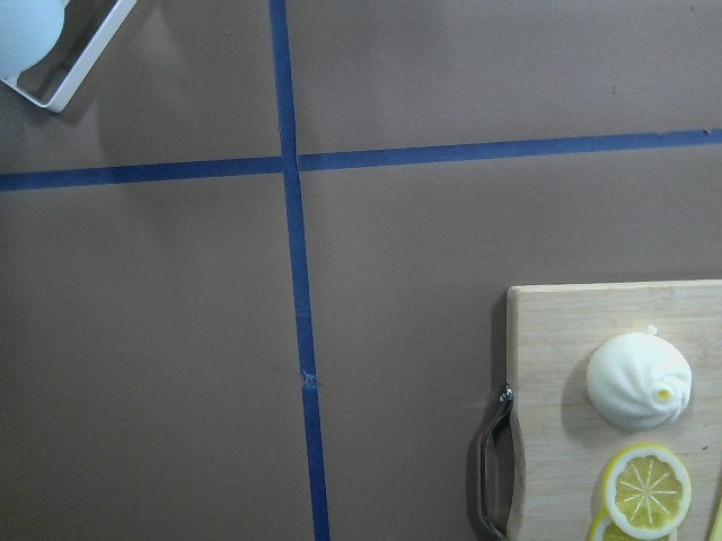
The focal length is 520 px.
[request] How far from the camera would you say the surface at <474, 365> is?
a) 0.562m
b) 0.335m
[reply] b
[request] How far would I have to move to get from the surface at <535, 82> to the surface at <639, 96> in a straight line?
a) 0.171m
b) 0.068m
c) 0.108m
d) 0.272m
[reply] b
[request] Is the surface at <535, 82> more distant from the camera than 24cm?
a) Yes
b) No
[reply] a
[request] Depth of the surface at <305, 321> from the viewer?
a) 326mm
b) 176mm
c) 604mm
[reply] a
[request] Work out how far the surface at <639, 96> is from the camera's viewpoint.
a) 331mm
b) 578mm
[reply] a
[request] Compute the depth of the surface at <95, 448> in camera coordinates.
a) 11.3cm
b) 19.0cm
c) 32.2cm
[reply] c
